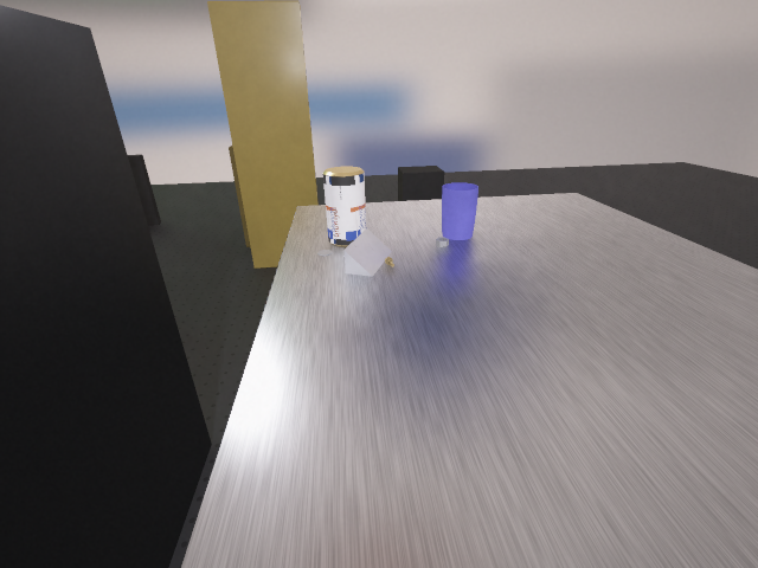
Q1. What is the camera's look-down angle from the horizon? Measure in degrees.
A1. 26 degrees

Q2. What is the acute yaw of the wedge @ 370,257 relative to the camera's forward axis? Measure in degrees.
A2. 18 degrees

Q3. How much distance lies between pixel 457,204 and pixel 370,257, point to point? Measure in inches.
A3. 7.1 in

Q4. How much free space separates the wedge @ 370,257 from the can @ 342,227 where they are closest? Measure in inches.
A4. 0.8 in

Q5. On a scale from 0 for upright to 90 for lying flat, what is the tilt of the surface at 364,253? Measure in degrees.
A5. 49 degrees

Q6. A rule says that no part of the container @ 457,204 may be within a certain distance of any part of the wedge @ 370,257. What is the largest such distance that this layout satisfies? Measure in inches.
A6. 4.4 in

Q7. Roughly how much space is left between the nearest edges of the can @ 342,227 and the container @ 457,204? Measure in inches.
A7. 5.2 in

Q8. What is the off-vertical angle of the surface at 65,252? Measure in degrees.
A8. 0 degrees

